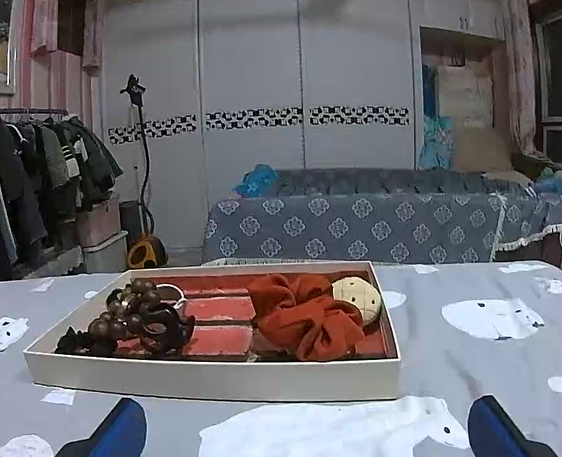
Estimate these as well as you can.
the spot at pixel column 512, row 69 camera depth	2.9 m
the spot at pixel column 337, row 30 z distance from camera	3.3 m
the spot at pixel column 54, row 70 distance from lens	2.7 m
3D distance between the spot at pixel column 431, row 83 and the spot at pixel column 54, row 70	3.4 m
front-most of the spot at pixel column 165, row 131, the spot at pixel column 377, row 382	the spot at pixel column 377, row 382
